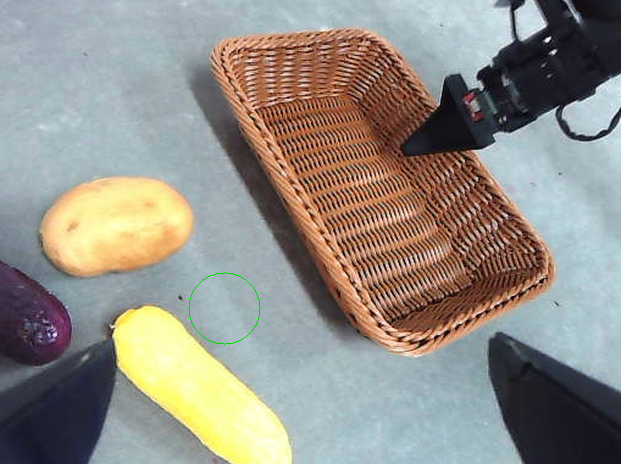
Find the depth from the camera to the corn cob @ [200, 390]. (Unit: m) It's about 0.320 m away.
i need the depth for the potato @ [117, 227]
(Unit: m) Approximately 0.345 m.
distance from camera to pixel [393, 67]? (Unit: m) 0.533 m, roughly.
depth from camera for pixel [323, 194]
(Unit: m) I'd estimate 0.481 m.
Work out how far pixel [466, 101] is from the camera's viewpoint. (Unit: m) It's roughly 0.434 m from the lens.
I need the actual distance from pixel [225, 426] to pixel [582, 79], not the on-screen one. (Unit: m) The distance is about 0.324 m.
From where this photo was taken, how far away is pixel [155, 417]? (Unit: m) Looks like 0.340 m.
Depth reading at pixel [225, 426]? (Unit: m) Around 0.314 m.
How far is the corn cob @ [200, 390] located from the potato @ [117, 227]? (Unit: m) ~0.113 m
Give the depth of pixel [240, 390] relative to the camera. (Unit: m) I'd say 0.331 m.
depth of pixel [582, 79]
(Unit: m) The camera is 0.381 m from pixel [582, 79].
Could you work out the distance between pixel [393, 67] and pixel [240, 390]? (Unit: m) Just about 0.345 m.
